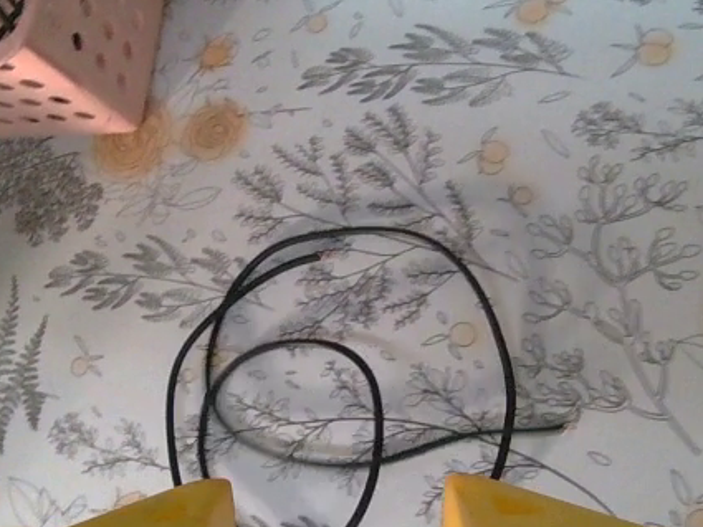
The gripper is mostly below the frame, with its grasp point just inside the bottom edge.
Operator: Sideways move to line up with the pink basket at (95, 33), please. Give it in inches. Use signs: + is right.
Robot: -3.6
Operator: How far up or down in the gripper frame must the TCP shift to be aligned with the pink basket at (95, 33)? Give it in inches. Positive means down.
Robot: -1.8
Operator: How far must the jaws travel forward to reach the level of the pink basket at (95, 33)? Give it in inches.
Robot: 7.8
